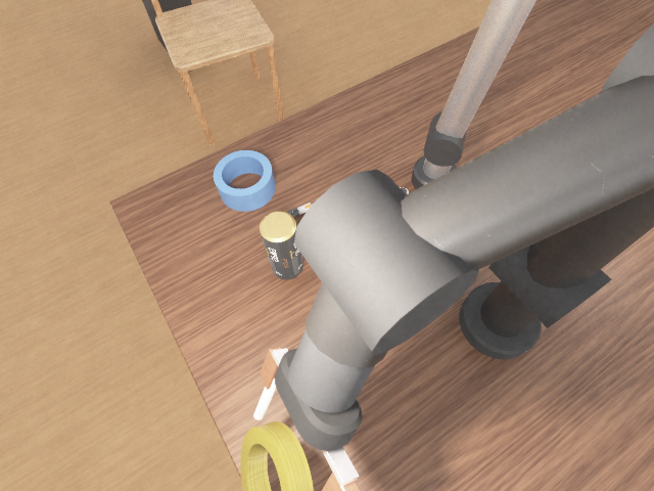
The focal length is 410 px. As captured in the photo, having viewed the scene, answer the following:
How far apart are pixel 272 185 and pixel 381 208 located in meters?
0.52

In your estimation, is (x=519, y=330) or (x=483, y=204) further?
(x=519, y=330)

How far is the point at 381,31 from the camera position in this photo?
248.2 cm

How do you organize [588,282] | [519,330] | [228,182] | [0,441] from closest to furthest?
[588,282]
[519,330]
[228,182]
[0,441]

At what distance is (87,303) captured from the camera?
1641 mm

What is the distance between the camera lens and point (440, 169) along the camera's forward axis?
71.0cm

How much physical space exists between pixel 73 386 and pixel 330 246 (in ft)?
5.31

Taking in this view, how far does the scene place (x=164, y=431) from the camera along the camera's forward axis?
1.40 m

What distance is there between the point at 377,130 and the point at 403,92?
130 mm

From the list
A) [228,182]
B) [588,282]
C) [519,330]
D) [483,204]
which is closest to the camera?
[483,204]

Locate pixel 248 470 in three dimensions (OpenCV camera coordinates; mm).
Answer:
(-83, 237, 429)

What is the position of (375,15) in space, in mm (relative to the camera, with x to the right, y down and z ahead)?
(307, -1449, 2562)

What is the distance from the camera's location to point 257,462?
1.424 ft

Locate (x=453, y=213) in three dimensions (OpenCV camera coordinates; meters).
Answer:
(0.075, -0.019, 0.241)

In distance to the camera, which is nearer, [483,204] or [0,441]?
[483,204]

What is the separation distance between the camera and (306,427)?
0.31 m

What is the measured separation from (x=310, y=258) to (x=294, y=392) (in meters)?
0.11

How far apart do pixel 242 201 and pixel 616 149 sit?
59.1cm

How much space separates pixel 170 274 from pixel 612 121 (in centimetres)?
64.3

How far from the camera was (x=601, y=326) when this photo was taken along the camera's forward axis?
62.9 centimetres

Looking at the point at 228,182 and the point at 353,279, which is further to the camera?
the point at 228,182

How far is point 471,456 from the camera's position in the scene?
0.55 metres

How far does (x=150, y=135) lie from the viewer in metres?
2.10
